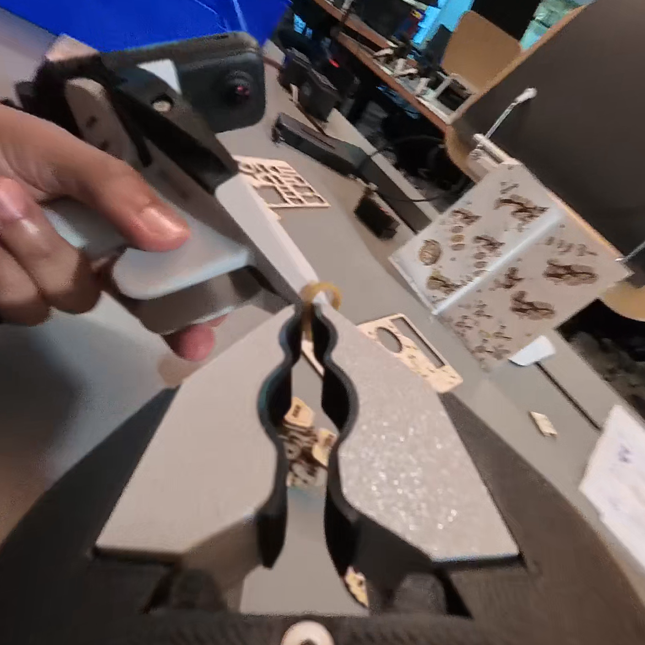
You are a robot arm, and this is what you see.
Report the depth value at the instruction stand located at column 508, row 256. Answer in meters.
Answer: 0.482 m
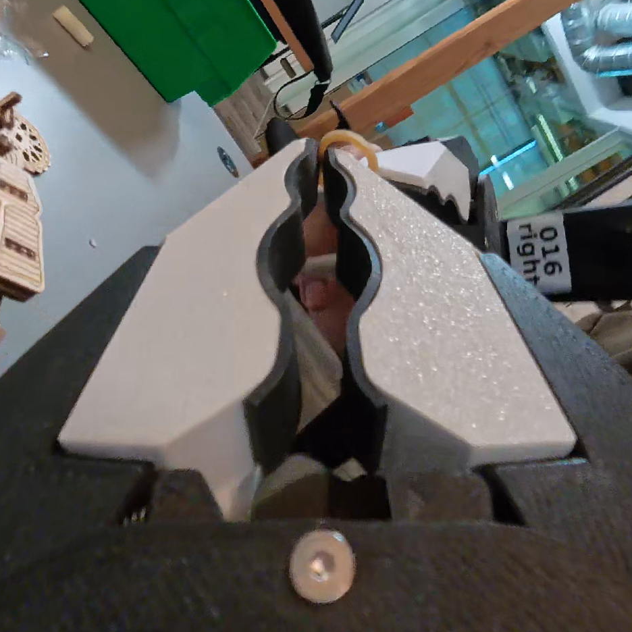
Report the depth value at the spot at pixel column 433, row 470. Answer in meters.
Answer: 0.074 m
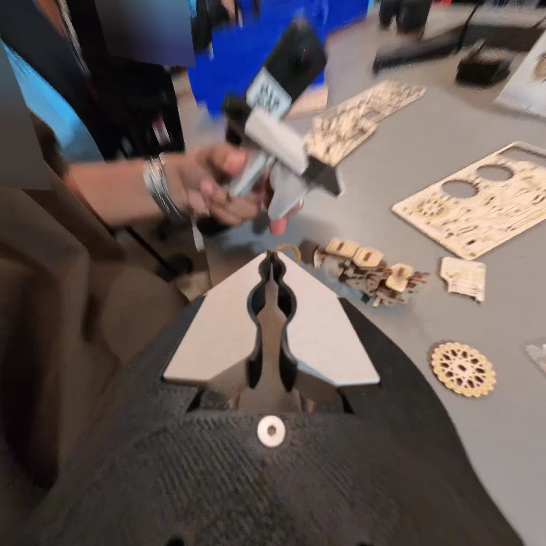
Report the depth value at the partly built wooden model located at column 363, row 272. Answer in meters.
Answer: 0.182 m
